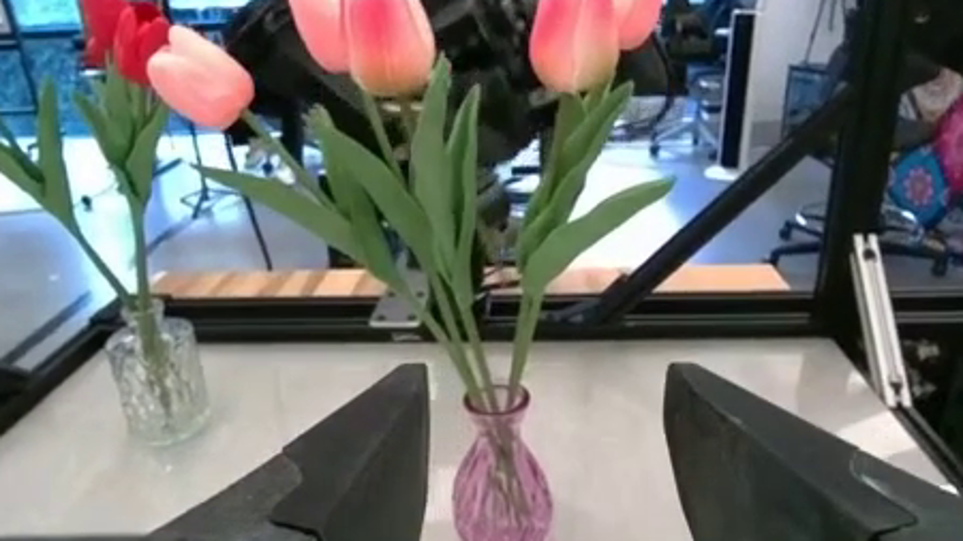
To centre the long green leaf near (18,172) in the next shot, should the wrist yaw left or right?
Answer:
Left.
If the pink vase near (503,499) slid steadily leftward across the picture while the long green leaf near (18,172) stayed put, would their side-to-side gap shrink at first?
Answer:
Yes.
